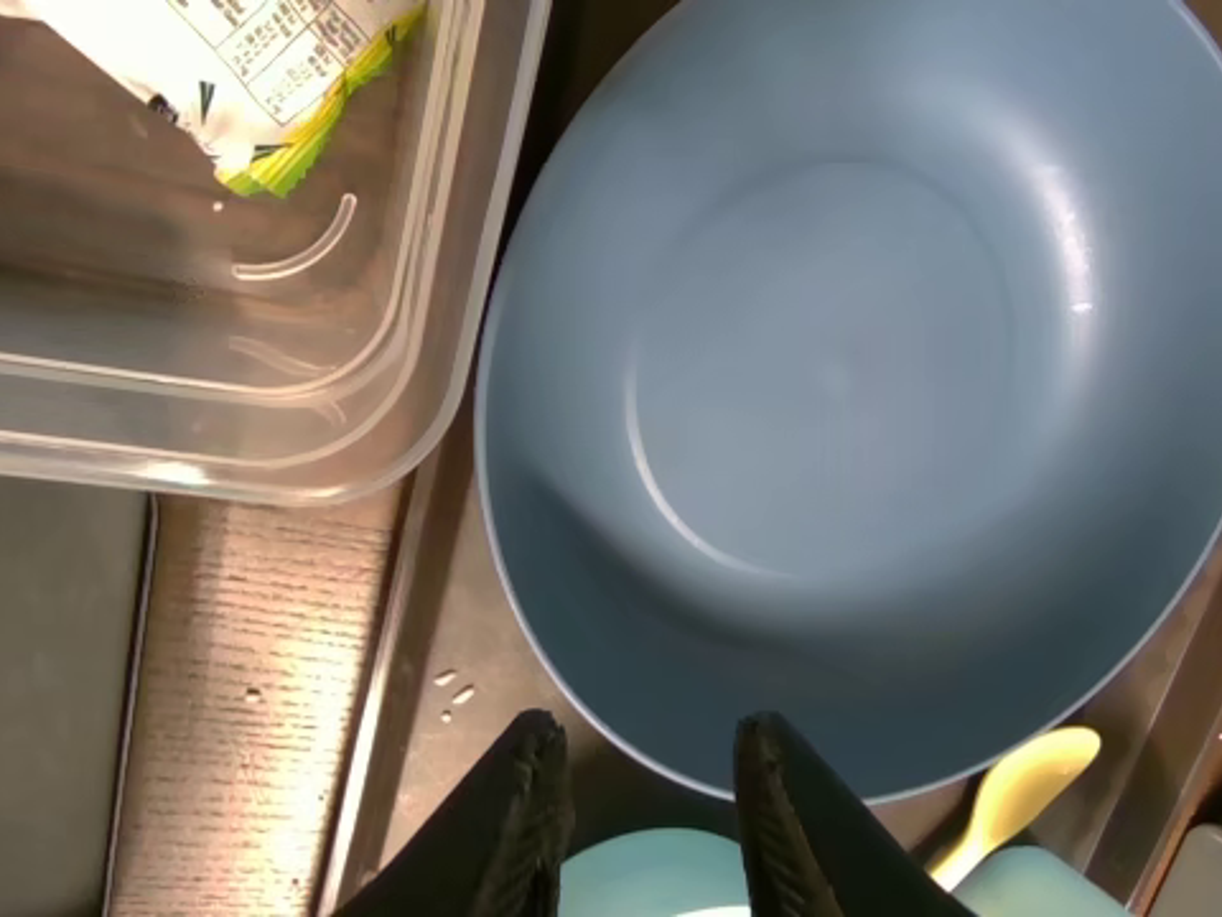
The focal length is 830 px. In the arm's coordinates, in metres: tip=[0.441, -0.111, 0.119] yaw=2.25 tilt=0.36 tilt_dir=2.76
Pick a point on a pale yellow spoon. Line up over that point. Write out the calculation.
Pale yellow spoon: pixel (1034, 773)
Where the gripper would land: (515, 525)
Error right in the image ≈ 0.180 m
Error up in the image ≈ -0.122 m
Image right, in the arm's axes = (cos(yaw), sin(yaw)) = (cos(2.25), sin(2.25)) = (-0.628, 0.778)
Image up, in the arm's axes = (-sin(yaw), cos(yaw)) = (-0.778, -0.628)
Move = error right · image right + error up · image up = 0.180 · (-0.628, 0.778) + (-0.122) · (-0.778, -0.628) = (-0.018, 0.217) m
Target = tip + move = (0.441, -0.111) + (-0.018, 0.217) = (0.423, 0.106) m
Distance to move = √((-0.018)² + 0.217²) = 0.218 m
Lined up before moving (within 0.02 m)? 0.218 ≥ 0.02, so no
